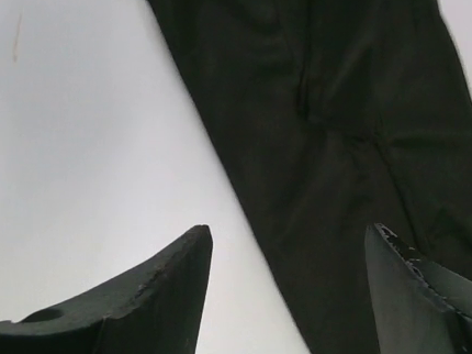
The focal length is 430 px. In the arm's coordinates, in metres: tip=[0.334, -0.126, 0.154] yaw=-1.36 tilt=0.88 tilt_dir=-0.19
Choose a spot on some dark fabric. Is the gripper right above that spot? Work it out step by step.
Dark fabric: at (303, 28)
Where the gripper would land: (194, 193)
Error right in the picture ~ 0.075 m
Error up in the picture ~ 0.111 m
Picture right, in the arm's axes = (cos(yaw), sin(yaw)) = (cos(-1.36), sin(-1.36)) = (0.209, -0.978)
Picture up, in the arm's axes = (-sin(yaw), cos(yaw)) = (0.978, 0.209)
Move = error right * picture right + error up * picture up = 0.075 * (0.209, -0.978) + 0.111 * (0.978, 0.209) = (0.124, -0.050) m
New position = tip + move = (0.334, -0.126) + (0.124, -0.050) = (0.458, -0.176) m
Length of the move = sqrt(0.124**2 + (-0.050)**2) = 0.134 m
Lined up (within 0.02 m)? 0.134 >= 0.02, so no
